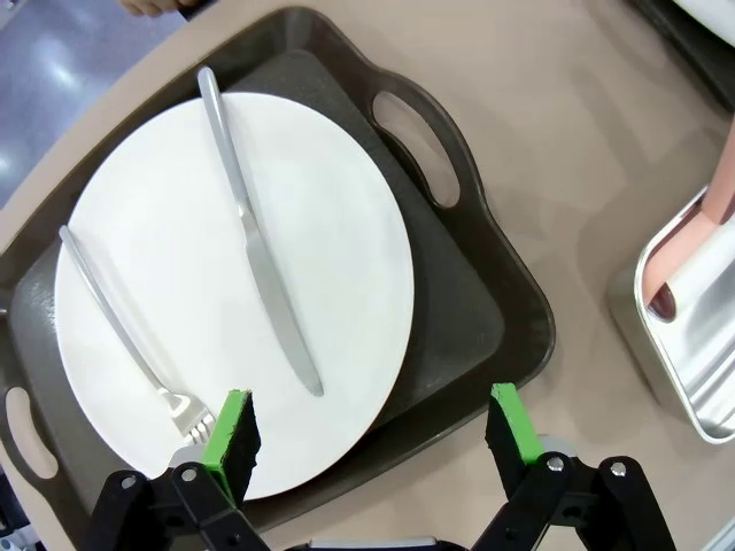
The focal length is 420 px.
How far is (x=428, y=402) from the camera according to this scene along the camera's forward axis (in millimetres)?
227

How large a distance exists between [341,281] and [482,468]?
5.44 inches

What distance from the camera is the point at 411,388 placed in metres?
0.232

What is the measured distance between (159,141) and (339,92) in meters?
0.127

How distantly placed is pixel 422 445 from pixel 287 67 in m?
0.257

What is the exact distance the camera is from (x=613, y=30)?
242mm

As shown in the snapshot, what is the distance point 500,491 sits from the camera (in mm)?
221

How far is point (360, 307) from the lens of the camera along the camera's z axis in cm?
22.4

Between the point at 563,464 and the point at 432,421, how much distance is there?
0.407 feet

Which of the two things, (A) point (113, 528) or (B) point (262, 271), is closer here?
(A) point (113, 528)

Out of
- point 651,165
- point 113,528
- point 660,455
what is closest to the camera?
point 113,528

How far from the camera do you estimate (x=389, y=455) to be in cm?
21.2

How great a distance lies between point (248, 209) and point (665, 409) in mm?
289

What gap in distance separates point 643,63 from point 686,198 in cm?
11.0

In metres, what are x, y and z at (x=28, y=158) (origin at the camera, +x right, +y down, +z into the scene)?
(-1.447, -0.525, 1.306)

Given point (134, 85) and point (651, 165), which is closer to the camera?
point (651, 165)

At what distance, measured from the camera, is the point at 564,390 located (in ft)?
0.732

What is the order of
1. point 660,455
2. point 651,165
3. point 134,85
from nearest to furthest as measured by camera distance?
point 660,455, point 651,165, point 134,85

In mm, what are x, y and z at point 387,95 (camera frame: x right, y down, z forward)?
(14, -121, 254)

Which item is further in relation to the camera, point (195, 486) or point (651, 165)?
point (651, 165)

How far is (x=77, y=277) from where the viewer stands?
9.89 inches

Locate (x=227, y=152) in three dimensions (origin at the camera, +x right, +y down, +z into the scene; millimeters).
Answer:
(-85, -79, 238)

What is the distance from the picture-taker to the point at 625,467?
0.089m
